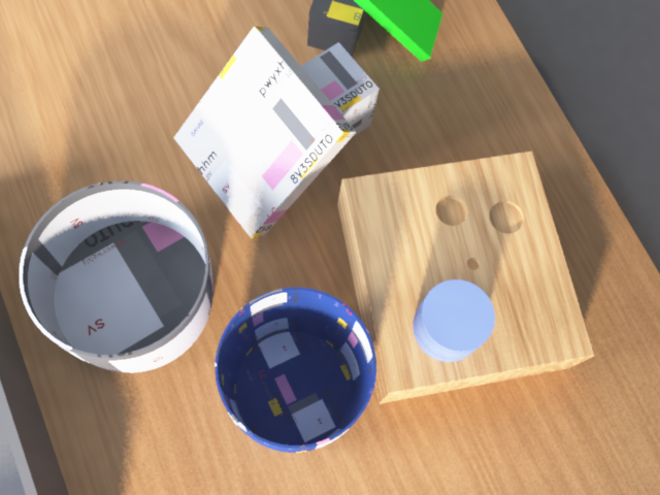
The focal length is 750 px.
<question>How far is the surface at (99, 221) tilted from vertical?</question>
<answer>4 degrees</answer>
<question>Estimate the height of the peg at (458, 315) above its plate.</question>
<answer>3.2 cm</answer>
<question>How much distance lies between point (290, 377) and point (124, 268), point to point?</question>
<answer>13.3 cm</answer>
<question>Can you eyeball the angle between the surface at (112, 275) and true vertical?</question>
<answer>90 degrees</answer>
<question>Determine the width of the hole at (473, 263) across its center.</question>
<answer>0.8 cm</answer>
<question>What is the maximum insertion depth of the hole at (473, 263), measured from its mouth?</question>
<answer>0.4 cm</answer>
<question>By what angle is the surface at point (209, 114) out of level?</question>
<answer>45 degrees</answer>
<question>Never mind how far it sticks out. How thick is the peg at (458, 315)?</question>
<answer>4.2 cm</answer>
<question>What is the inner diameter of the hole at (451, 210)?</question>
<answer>2.1 cm</answer>
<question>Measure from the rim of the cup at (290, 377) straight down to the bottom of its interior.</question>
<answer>8.2 cm</answer>
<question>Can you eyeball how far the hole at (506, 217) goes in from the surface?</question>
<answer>0.3 cm</answer>
